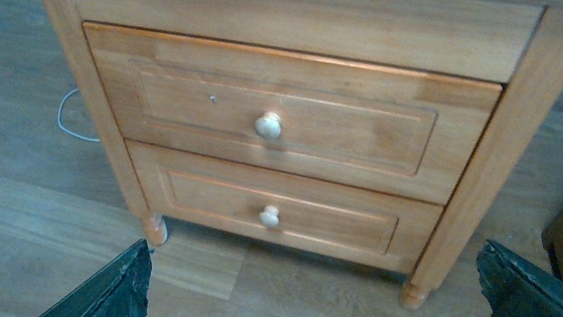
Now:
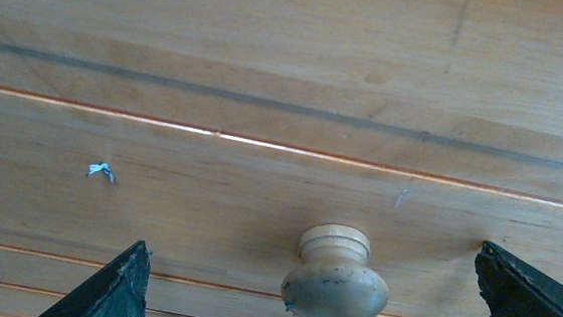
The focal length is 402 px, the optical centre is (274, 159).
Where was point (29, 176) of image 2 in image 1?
[196, 101]
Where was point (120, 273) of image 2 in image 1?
on the gripper
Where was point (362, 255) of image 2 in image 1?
[277, 119]
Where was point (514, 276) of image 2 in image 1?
on the gripper
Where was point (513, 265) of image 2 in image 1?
on the gripper
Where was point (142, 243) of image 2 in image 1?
on the gripper
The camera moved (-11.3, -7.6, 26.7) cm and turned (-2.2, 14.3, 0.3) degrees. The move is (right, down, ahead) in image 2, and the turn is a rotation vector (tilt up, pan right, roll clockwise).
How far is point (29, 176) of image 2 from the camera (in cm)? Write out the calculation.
In image 1: (196, 101)
Lens distortion: small
Corrected for the turn = (196, 101) rotated by (2.2, -14.3, -0.3) degrees = (83, 80)
Shift in y = 80 - 176 = -96 px
Pixels from centre = 80 - 159 = -79 px
Depth = (focal length * move down - pixels from centre * move ahead) / shift = (402 * (-7.6) - (-79) * 26.7) / (-96) = (-3055.2 - (-2109.3)) / (-96) = -945.9 / (-96) = 9.9 cm
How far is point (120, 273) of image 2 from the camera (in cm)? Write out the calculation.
In image 1: it moves with the camera, so can't triangulate
Depth ~ 8.2 cm
